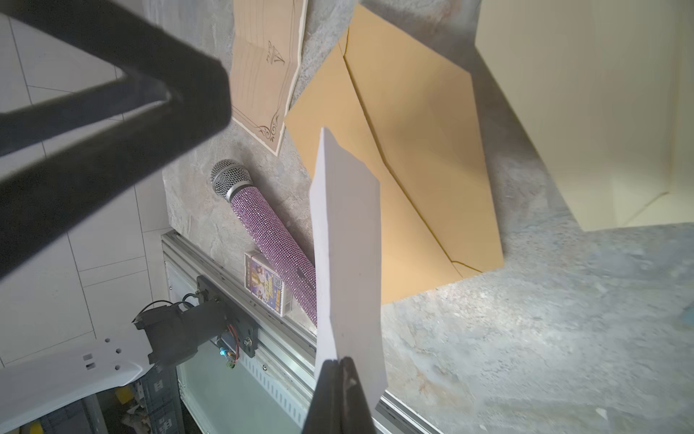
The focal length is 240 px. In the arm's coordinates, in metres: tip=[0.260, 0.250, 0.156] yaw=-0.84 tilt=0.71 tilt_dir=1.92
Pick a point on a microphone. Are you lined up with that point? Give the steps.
Microphone: at (230, 177)
Where the gripper would land if it went straight down: (443, 263)
Gap right in the image: about -0.254 m
Gap up in the image: about 0.063 m
Image right, in the arm's axes = (cos(yaw), sin(yaw)) = (cos(-0.84), sin(-0.84)) = (0.667, -0.745)
Image up, in the arm's axes = (-sin(yaw), cos(yaw)) = (0.745, 0.667)
Move = gap right * image right + gap up * image up = -0.254 * (0.667, -0.745) + 0.063 * (0.745, 0.667) = (-0.122, 0.231) m
Goal = tip + move = (0.260, 0.250) + (-0.122, 0.231) = (0.138, 0.481) m
Length of the move = sqrt((-0.122)^2 + 0.231^2) = 0.261 m
Lined up (within 0.02 m)? 0.261 >= 0.02, so no
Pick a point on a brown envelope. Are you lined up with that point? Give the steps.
Brown envelope: at (391, 98)
Where the gripper would land if it went straight down: (443, 263)
Gap right in the image: about -0.053 m
Gap up in the image: about 0.127 m
Image right, in the arm's axes = (cos(yaw), sin(yaw)) = (cos(-0.84), sin(-0.84)) = (0.667, -0.745)
Image up, in the arm's axes = (-sin(yaw), cos(yaw)) = (0.745, 0.667)
Move = gap right * image right + gap up * image up = -0.053 * (0.667, -0.745) + 0.127 * (0.745, 0.667) = (0.059, 0.124) m
Goal = tip + move = (0.260, 0.250) + (0.059, 0.124) = (0.319, 0.374) m
Length of the move = sqrt(0.059^2 + 0.124^2) = 0.137 m
Lined up (within 0.02 m)? 0.137 >= 0.02, so no
